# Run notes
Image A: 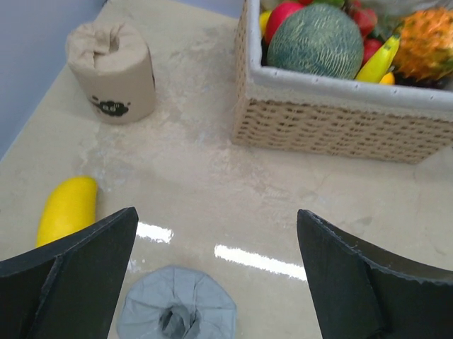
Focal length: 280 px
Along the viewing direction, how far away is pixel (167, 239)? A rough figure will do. Around 39 cm.
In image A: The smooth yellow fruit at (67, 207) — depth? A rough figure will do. Around 34 cm.
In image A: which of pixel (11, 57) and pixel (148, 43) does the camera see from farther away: Pixel (148, 43).
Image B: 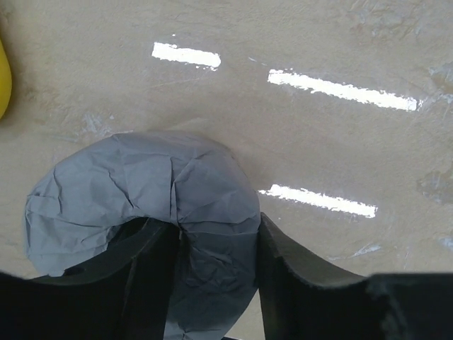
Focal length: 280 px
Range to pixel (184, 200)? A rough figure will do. Around 12 cm.
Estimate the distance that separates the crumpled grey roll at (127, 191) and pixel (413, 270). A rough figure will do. Around 25 cm.
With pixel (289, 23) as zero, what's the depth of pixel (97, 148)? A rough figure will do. Around -8 cm.
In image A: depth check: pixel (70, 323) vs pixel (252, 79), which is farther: Pixel (252, 79).
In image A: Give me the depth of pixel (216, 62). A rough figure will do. Around 53 cm.
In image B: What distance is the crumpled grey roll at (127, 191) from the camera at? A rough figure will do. Around 12 cm.
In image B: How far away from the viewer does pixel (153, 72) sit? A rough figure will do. Around 21 cm.
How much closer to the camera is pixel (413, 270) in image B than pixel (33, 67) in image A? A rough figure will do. 21 cm.
